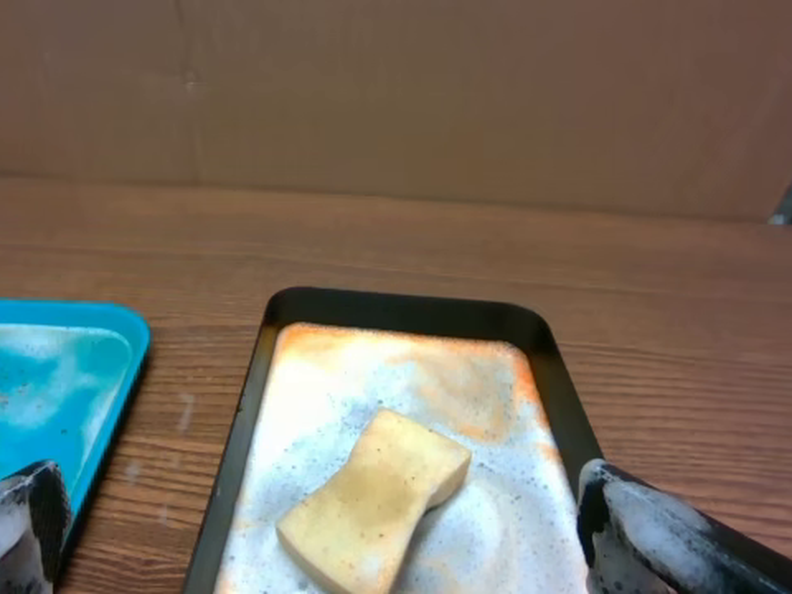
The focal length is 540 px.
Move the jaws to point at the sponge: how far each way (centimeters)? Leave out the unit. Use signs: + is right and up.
[1.1, -11.9]
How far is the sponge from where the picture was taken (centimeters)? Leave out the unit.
23.1
